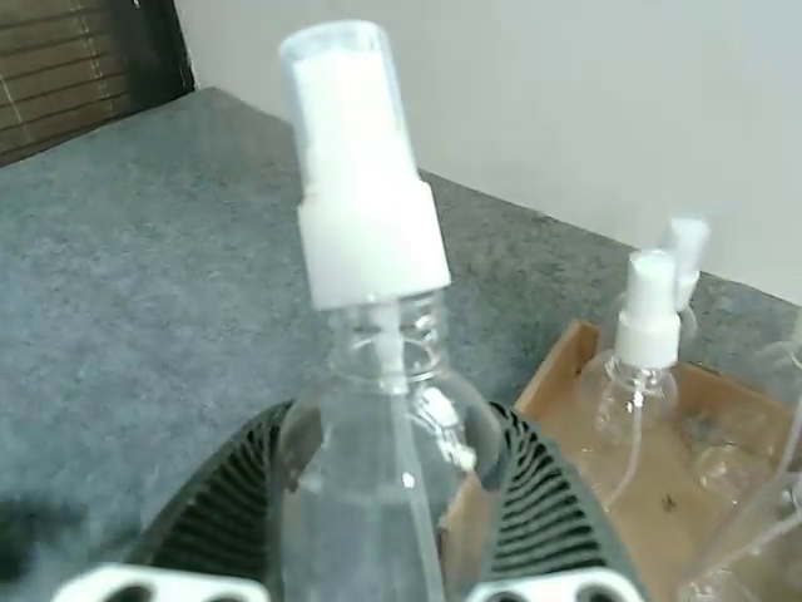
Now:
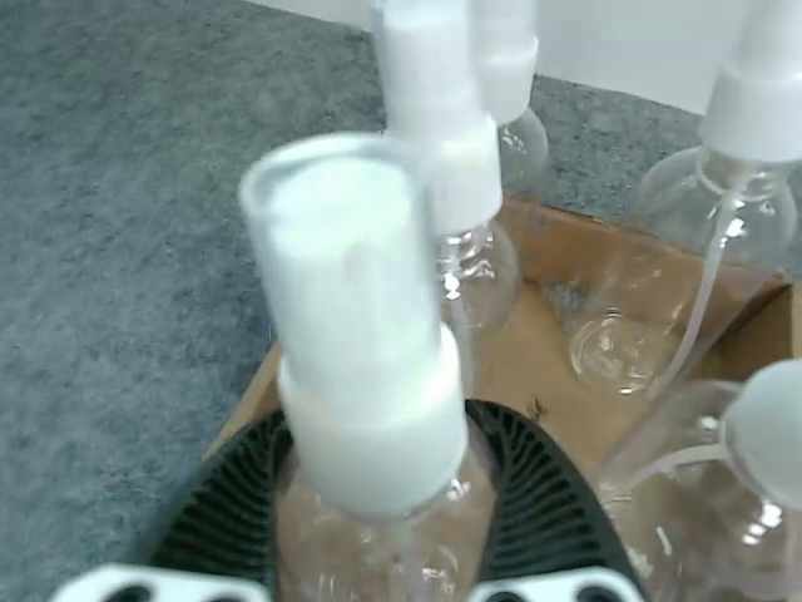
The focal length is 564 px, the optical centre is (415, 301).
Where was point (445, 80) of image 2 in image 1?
[659, 298]
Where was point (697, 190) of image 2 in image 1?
[791, 367]
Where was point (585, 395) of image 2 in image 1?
[705, 499]
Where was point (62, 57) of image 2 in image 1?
hidden
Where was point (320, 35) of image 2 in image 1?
[514, 215]
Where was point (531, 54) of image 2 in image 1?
[694, 279]
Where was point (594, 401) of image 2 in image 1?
[711, 504]
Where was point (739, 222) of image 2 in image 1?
out of view
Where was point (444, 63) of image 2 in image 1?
[660, 290]
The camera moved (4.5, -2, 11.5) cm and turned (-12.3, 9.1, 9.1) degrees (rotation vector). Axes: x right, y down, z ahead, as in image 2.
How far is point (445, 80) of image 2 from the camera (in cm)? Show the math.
Match in image 1: (659, 298)
Lens distortion: small
Without the rotation = (659, 298) rotated by (12.3, -9.1, -9.1) degrees = (552, 147)
Shift in x = 552 - 445 = 107 px
Pixels from centre = 552 - 415 = 137 px
Depth = (focal length * move right - pixels from centre * move ahead) / shift = (564 * 4.5 - 137 * 11.5) / 107 = (2538 - 1575.5) / 107 = 962.5 / 107 = 9.0 cm
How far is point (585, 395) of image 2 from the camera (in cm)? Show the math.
Match in image 1: (705, 499)
Lens distortion: small
Without the rotation = (705, 499) rotated by (12.3, -9.1, -9.1) degrees = (606, 327)
Shift in y = 327 - 395 = -68 px
Pixels from centre = 327 - 301 = 26 px
Depth = (focal length * move down - pixels from centre * move ahead) / shift = (564 * (-2) - 26 * 11.5) / (-68) = (-1128 - 299) / (-68) = -1427 / (-68) = 21.0 cm
